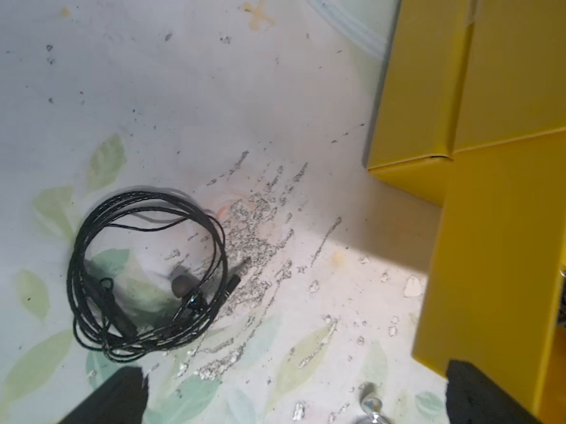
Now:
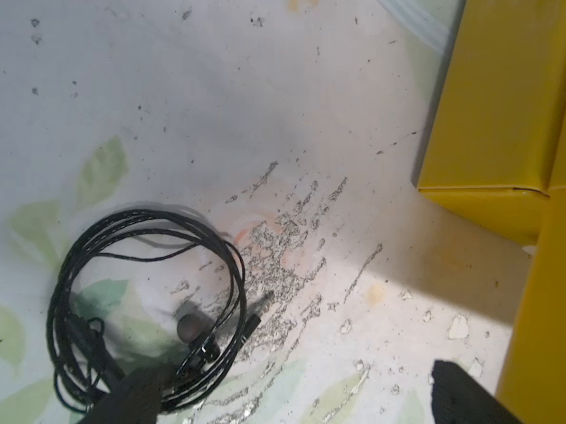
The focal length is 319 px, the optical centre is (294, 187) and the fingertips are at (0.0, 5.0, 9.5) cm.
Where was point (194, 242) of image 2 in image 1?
[183, 216]
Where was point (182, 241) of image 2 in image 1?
[173, 216]
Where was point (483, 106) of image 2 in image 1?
[410, 97]
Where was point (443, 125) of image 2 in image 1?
[383, 116]
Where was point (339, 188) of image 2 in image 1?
[301, 171]
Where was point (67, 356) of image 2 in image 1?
[84, 307]
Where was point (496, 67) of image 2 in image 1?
[418, 67]
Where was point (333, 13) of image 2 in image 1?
[288, 30]
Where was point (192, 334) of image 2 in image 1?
[183, 290]
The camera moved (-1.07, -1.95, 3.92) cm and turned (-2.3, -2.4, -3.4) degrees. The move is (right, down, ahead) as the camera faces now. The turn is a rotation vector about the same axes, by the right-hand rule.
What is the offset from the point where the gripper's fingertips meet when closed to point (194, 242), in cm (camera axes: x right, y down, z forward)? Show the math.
In image 1: (183, 216)
Lens distortion: small
Corrected for the turn = (183, 216) rotated by (2.3, 2.4, 3.4) degrees = (197, 197)
Parallax in y = 197 - 242 = -45 px
Pixels from centre = 197 - 187 = 10 px
Depth = (focal length · move down - pixels from centre · move ahead) / parallax = (319 · (-1.95) - 10 · 3.92) / (-45) = (-622.05 - 39.2) / (-45) = -661.25 / (-45) = 14.7 cm
Right of the camera ≈ -4.6 cm
Down from the camera ≈ 2.3 cm
Offset = (right, down, depth) - fingertips = (-4.6, 2.3, 14.7) - (0.0, 5.0, 9.5) = (-4.6, -2.7, 5.2) cm
Between the fingers? no
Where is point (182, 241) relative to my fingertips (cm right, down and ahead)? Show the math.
In image 1: (173, 216)
Lens distortion: small
Corrected for the turn = (173, 216) rotated by (2.3, 2.4, 3.4) degrees = (187, 196)
Parallax in y = 196 - 241 = -45 px
Pixels from centre = 196 - 187 = 9 px
Depth = (focal length · move down - pixels from centre · move ahead) / parallax = (319 · (-1.95) - 9 · 3.92) / (-45) = (-622.05 - 35.28) / (-45) = -657.33 / (-45) = 14.6 cm
Right of the camera ≈ -5.1 cm
Down from the camera ≈ 2.3 cm
Offset = (right, down, depth) - fingertips = (-5.1, 2.3, 14.6) - (0.0, 5.0, 9.5) = (-5.1, -2.7, 5.1) cm
Between the fingers? no
